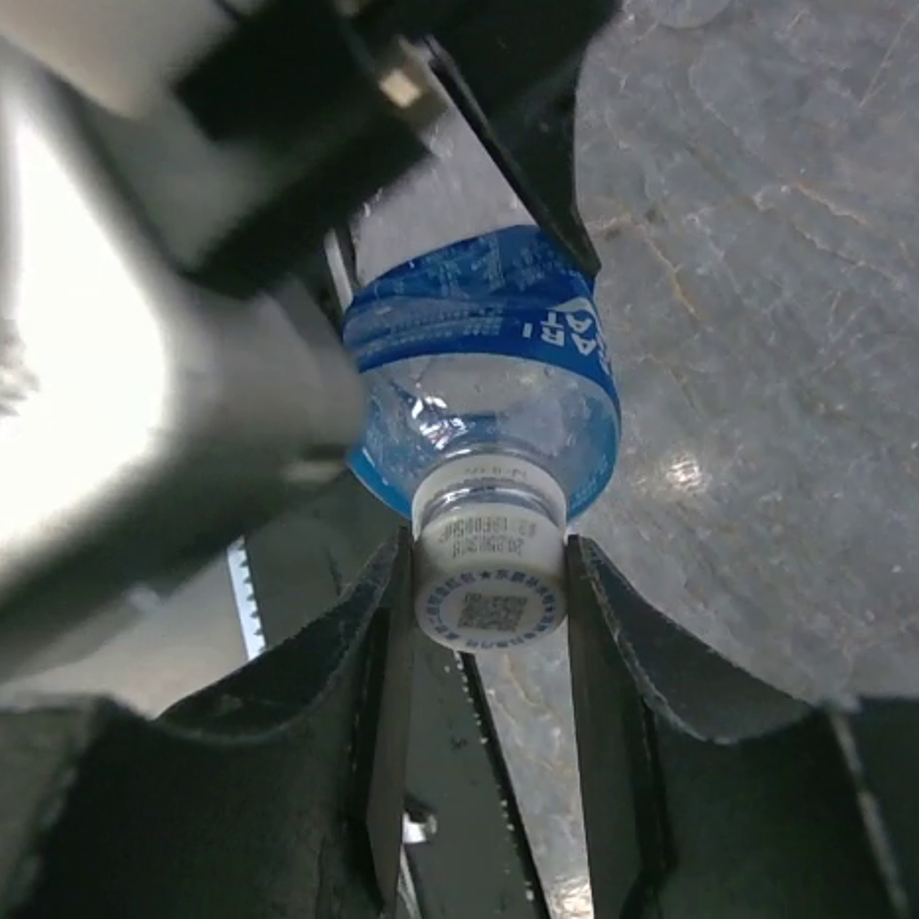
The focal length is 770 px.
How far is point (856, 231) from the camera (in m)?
0.420
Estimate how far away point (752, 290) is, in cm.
42.9
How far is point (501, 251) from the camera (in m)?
0.194
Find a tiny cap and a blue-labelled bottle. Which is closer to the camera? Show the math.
Tiny cap: pixel (490, 555), depth ~ 13.3 cm
Blue-labelled bottle: pixel (476, 342), depth ~ 16.6 cm
Compare the depths: 13.3 < 16.6
Closer: tiny cap
